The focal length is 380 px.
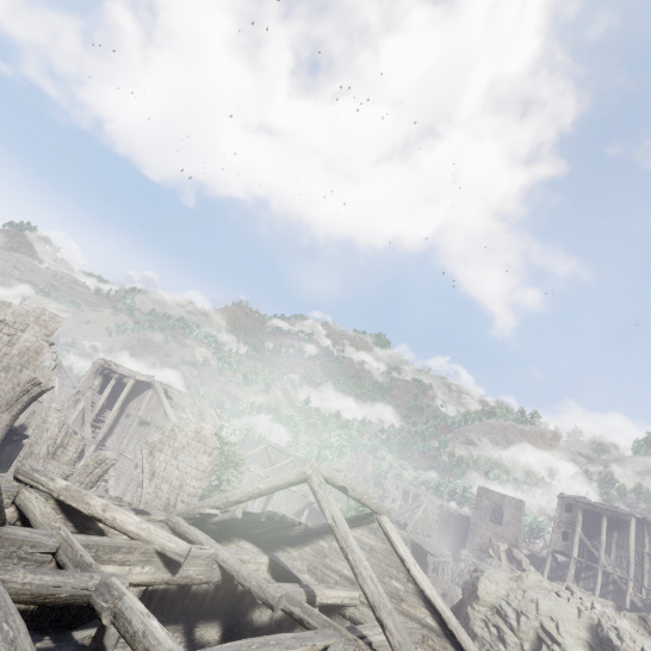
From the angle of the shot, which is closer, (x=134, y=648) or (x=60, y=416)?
(x=134, y=648)

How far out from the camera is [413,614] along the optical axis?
12.1 meters

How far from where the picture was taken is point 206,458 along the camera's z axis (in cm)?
1470

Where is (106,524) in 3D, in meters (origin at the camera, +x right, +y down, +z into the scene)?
(-5.31, 4.81, 9.11)

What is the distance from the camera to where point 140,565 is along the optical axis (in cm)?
875

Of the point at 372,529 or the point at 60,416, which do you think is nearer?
the point at 372,529

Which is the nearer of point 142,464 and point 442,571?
point 142,464

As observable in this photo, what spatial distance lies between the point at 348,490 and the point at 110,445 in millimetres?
26592

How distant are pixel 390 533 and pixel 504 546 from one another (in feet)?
117

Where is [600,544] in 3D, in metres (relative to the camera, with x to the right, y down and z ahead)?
(26.32, 21.10, 38.45)

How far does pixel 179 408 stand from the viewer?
105 feet

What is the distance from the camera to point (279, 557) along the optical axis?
41.9ft

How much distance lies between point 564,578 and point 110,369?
160 ft

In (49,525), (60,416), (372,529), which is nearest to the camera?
(49,525)

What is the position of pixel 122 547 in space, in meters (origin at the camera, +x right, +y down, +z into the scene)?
(-4.51, 4.92, 8.34)

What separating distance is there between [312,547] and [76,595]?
10.1m

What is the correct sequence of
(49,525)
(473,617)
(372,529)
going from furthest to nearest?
(473,617)
(372,529)
(49,525)

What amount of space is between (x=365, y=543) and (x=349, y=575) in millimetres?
1137

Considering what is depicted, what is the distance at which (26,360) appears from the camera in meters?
20.4

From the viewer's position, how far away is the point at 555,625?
1781 centimetres

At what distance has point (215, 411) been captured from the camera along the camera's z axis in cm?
3864

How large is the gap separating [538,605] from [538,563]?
37.7m

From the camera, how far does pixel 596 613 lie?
18851 millimetres
